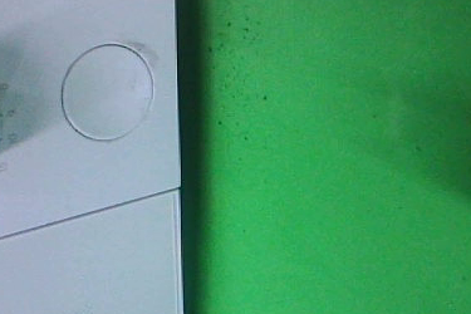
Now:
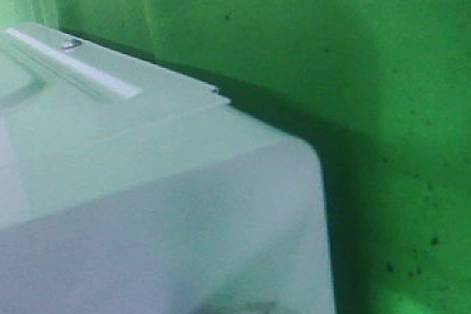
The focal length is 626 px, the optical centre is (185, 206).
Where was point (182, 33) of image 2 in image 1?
out of view
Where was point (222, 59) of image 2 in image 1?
out of view
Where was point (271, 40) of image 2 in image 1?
out of view
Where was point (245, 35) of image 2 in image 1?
out of view
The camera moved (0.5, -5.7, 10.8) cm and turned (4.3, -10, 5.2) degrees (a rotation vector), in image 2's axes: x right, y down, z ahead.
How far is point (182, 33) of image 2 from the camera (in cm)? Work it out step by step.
Match in image 1: out of view, so can't triangulate
Depth ≈ 18.8 cm
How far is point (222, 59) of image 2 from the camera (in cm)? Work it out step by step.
Match in image 1: out of view, so can't triangulate
Depth ≈ 16.8 cm
